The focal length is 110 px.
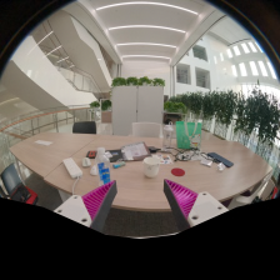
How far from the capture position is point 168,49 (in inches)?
189.50

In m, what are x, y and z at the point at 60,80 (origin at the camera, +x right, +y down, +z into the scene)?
(-2.797, -2.053, 2.562)

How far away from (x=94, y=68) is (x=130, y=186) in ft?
20.575

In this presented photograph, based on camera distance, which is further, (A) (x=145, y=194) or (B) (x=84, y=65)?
(B) (x=84, y=65)

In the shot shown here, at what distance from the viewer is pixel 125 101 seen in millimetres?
3092

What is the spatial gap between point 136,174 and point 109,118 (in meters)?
3.080

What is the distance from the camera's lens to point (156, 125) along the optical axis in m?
1.385

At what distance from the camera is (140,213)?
1276mm

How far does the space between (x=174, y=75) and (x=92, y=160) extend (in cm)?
790.3

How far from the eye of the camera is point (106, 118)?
339.3 cm

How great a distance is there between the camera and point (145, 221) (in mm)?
1121

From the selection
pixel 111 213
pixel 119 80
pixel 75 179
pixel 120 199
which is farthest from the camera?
pixel 119 80

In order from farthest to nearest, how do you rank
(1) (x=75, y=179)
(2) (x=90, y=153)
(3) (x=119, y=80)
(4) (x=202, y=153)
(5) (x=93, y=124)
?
(3) (x=119, y=80)
(5) (x=93, y=124)
(4) (x=202, y=153)
(2) (x=90, y=153)
(1) (x=75, y=179)

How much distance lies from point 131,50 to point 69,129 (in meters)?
6.143

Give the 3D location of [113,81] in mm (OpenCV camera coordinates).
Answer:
(-842, -1757, 2934)

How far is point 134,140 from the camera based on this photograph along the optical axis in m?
1.225

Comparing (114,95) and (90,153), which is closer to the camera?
(90,153)

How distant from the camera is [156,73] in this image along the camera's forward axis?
6793mm

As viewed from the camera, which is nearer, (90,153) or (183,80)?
(90,153)

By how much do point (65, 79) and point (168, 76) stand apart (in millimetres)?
6612

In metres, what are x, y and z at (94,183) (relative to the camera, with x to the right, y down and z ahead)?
(-0.241, 0.227, 0.499)

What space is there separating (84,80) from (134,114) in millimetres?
3660

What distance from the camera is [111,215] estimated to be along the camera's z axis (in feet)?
3.906
